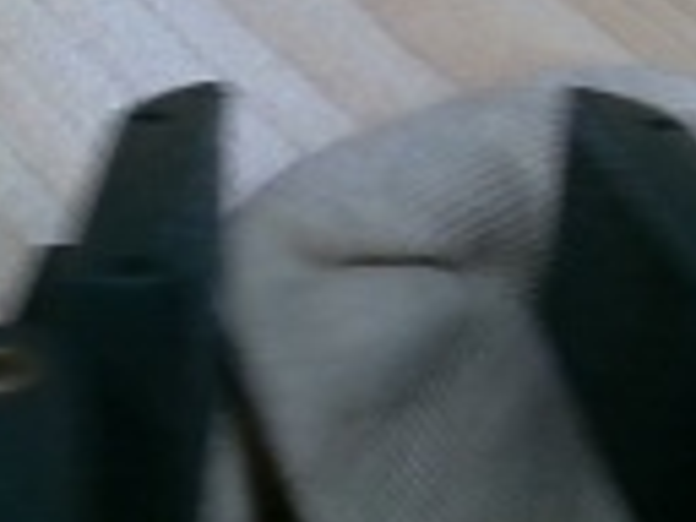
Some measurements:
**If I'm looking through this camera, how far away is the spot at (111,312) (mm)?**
70 mm

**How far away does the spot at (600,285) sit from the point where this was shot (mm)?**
88 mm

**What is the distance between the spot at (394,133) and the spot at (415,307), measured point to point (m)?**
0.019 m

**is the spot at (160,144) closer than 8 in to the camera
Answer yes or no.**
Yes

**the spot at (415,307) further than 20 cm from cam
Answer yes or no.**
No

